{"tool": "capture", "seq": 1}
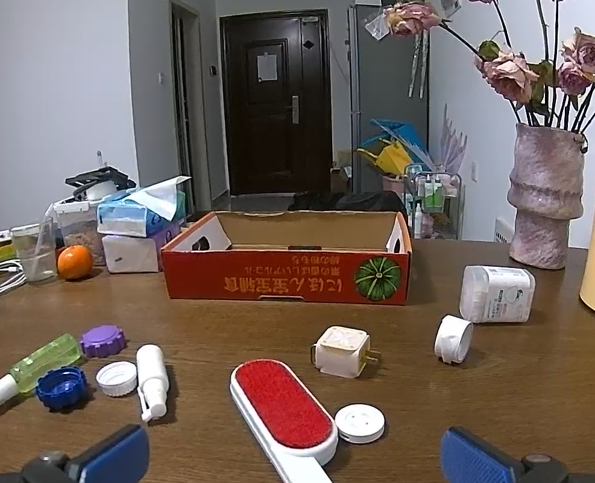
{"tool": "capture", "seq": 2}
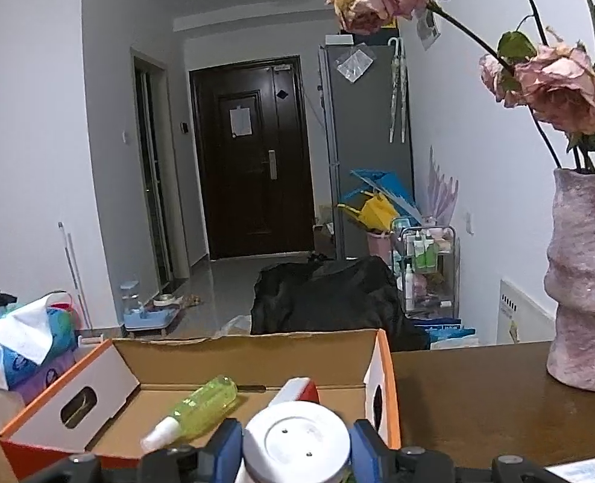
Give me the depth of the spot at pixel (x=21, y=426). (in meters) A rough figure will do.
Its depth is about 0.3 m.
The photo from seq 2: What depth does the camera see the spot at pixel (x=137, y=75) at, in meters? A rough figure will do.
Maybe 3.6 m.
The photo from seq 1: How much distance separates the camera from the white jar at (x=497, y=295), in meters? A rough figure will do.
It's about 0.5 m away.
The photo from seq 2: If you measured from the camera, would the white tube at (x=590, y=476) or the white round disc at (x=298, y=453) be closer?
The white round disc is the nearer one.
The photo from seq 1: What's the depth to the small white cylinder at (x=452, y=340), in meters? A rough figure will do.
Around 0.4 m.
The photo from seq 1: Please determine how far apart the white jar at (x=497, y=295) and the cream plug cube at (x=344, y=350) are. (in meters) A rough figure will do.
Roughly 0.2 m.
